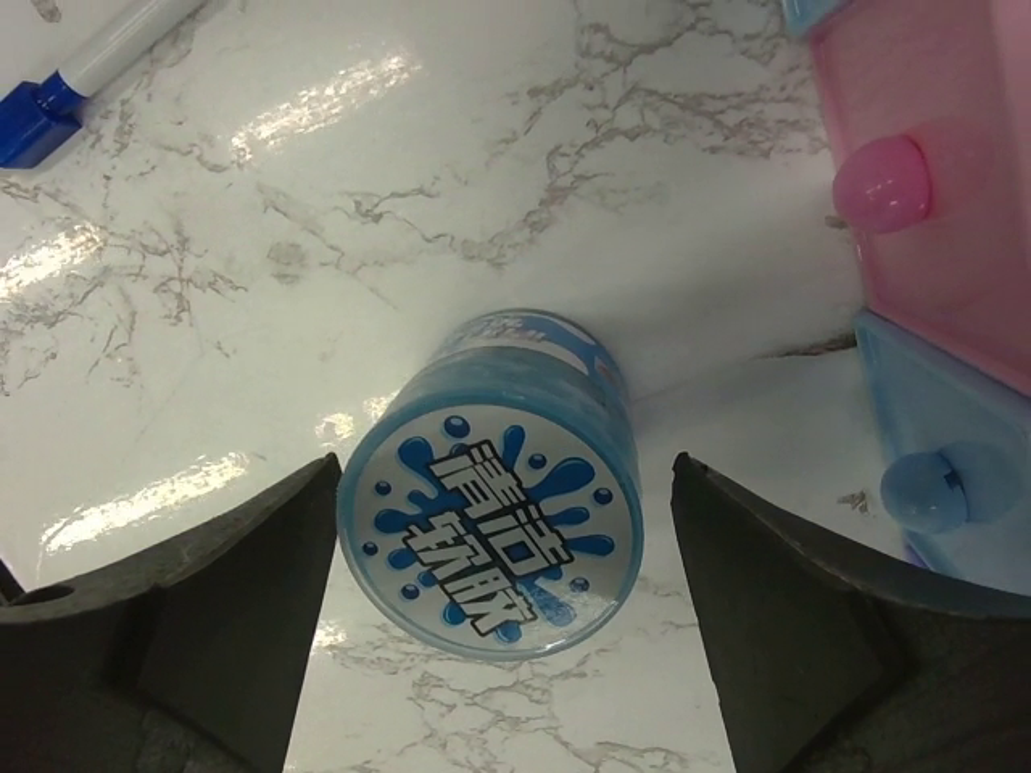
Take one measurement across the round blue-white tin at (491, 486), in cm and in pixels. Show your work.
Actual span ≈ 6.1 cm
Edges: (339, 498), (637, 475)
Span in the image = √((637 − 339)² + (498 − 475)²) = 299 px
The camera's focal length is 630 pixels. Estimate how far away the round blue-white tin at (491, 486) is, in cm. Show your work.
Depth = focal length × actual span ÷ span in the image = 630 × 6.1 ÷ 299 = 12.9 cm
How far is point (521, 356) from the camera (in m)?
0.14
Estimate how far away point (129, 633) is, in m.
0.07
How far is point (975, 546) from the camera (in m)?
0.14
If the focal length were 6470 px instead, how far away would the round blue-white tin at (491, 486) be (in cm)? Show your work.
Depth = focal length × actual span ÷ span in the image = 6470 × 6.1 ÷ 299 = 132.0 cm
